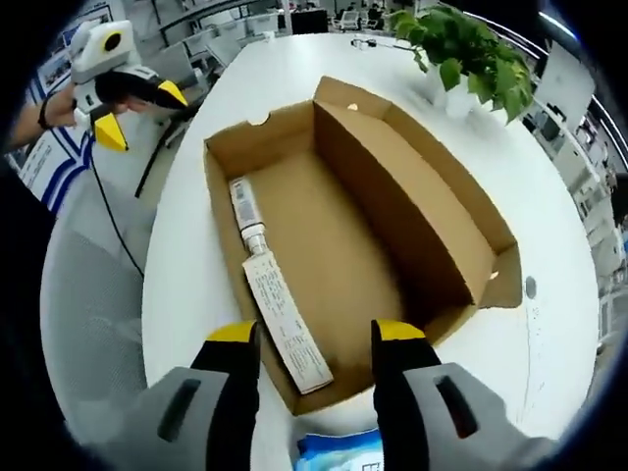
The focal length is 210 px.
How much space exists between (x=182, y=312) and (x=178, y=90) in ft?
0.873

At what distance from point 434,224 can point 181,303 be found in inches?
11.47

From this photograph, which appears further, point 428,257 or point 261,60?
point 261,60

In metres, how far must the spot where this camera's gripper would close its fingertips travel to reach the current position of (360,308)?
0.086

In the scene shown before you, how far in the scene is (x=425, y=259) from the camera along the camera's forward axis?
0.542 ft

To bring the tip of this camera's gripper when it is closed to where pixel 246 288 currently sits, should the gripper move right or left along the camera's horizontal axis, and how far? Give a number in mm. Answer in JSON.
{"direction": "left", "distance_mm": 67}

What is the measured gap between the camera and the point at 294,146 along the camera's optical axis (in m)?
0.285

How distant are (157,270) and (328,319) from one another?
9.66 inches

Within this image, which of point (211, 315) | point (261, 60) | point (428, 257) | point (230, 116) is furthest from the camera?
point (261, 60)

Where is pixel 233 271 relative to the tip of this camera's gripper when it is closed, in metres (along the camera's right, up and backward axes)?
(-0.075, 0.025, -0.021)

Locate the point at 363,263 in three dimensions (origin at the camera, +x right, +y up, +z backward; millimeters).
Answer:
(54, -35, -224)

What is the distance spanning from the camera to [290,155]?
29.7 cm

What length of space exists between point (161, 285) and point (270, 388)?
0.644 ft

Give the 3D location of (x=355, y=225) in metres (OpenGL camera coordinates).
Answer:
(0.048, 0.008, -0.245)

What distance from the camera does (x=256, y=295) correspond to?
15.2 cm

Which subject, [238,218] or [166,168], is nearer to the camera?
[238,218]

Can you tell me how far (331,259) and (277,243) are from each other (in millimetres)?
65

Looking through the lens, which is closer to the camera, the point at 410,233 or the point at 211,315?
the point at 410,233

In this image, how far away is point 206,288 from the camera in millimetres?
220

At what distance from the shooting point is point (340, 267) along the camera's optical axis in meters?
0.223

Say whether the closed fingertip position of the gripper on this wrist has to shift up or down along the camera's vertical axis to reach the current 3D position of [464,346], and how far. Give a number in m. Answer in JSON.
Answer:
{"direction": "down", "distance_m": 0.083}

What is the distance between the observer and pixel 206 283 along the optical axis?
22.3 cm

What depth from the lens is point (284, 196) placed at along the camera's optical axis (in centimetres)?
26.8

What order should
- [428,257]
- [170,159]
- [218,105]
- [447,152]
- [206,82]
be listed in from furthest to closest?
[170,159]
[206,82]
[218,105]
[447,152]
[428,257]

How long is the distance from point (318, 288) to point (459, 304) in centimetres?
14.1

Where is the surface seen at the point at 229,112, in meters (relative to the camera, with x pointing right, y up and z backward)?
(-0.202, 0.281, -0.398)

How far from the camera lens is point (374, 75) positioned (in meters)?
0.475
